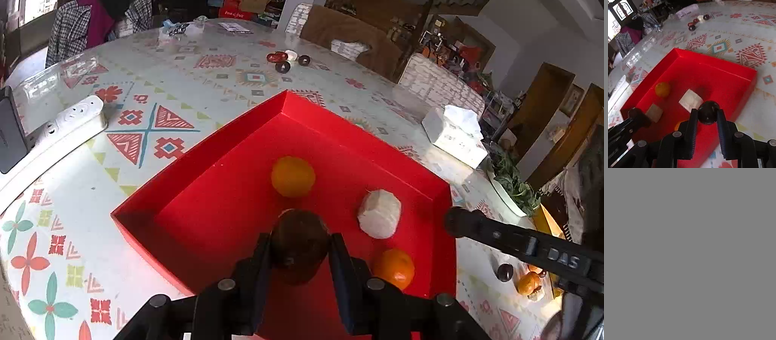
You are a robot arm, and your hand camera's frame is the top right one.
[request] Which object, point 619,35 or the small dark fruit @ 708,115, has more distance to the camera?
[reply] Point 619,35
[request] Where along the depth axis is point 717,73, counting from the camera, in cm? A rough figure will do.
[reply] 24 cm
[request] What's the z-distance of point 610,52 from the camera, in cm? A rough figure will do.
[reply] 355 cm
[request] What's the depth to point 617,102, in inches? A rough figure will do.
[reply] 14 in
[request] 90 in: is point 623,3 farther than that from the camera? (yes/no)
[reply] Yes
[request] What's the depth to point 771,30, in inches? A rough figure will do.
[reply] 10 in
